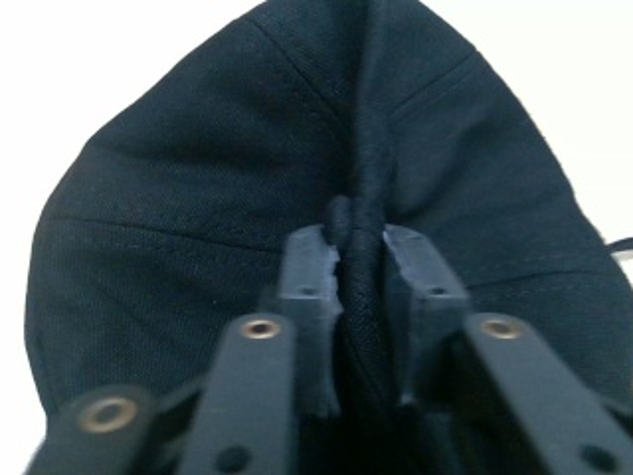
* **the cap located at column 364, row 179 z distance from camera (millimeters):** 133
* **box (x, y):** box not found
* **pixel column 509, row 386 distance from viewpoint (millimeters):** 59
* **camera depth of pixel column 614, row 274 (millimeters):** 135
